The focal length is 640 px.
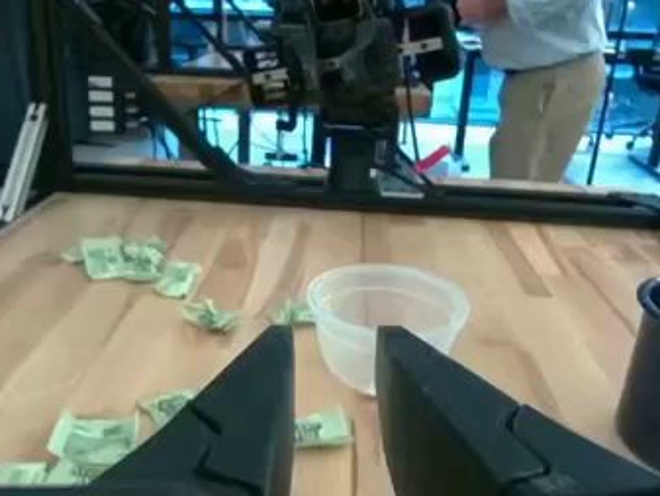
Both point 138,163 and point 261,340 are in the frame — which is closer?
point 261,340

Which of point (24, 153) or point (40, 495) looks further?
point (24, 153)

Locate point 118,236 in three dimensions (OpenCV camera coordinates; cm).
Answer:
(-21.5, -1.2, 63.4)

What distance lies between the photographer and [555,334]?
50.5cm

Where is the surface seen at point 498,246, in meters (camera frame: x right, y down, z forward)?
(0.175, -0.002, 0.680)

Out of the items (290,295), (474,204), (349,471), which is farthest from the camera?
(474,204)

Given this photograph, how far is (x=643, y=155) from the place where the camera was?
14.701ft

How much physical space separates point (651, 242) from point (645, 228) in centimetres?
4.0

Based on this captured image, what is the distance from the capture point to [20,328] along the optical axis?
1.491 feet

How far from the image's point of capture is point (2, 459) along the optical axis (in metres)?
0.33

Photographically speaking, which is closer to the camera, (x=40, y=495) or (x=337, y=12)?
(x=40, y=495)

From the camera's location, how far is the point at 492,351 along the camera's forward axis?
0.47 m

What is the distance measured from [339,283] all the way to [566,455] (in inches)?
15.40

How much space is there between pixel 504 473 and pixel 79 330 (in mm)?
446

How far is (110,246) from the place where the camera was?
1.943 ft

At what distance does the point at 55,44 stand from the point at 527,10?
1.05m

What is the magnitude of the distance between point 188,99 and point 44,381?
1.38 metres

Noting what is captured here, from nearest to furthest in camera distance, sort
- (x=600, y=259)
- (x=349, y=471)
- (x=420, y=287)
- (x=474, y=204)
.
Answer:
(x=349, y=471) → (x=420, y=287) → (x=600, y=259) → (x=474, y=204)

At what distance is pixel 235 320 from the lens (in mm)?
488

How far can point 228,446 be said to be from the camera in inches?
2.55

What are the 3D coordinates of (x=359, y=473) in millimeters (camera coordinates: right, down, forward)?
(15, 120, 341)

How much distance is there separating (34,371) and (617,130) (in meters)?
4.63

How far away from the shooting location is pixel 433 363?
3.53 inches
